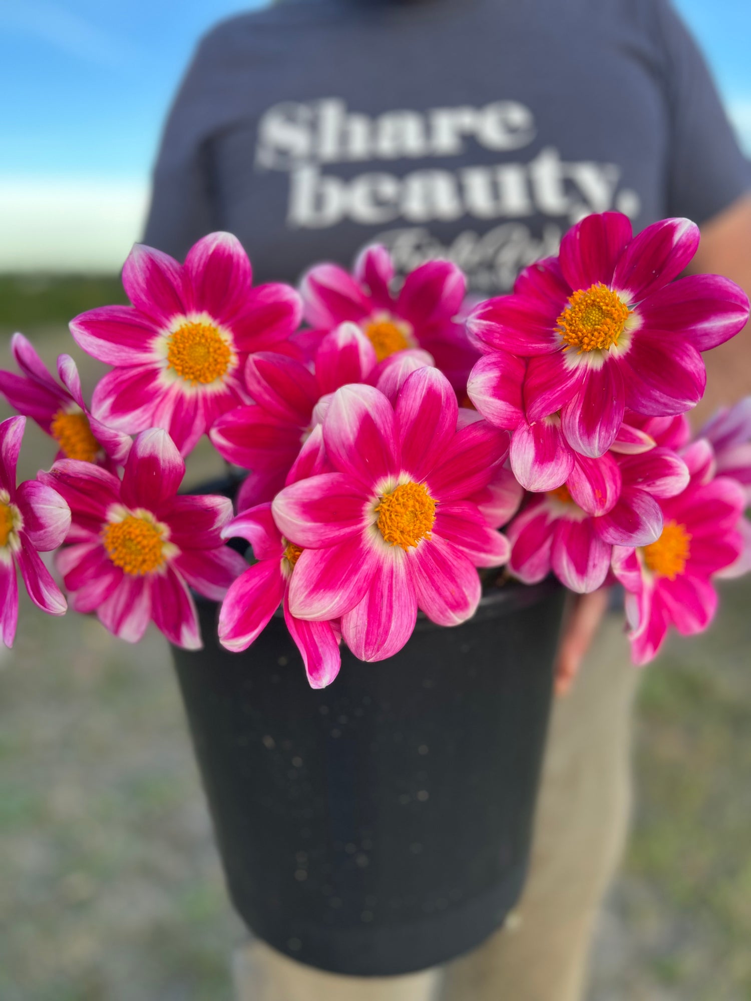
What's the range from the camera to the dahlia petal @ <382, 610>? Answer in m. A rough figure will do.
Looks like 0.51 metres.
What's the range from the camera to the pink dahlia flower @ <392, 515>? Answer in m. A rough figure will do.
Looks like 0.51 metres.
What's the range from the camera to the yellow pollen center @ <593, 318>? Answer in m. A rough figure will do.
Looks like 0.50 metres.
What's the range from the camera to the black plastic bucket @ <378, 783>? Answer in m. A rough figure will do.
Looks like 0.63 metres.
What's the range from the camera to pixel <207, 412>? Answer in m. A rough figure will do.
Looks like 0.55 metres.
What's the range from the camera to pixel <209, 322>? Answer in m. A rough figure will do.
Looks like 0.54 metres.
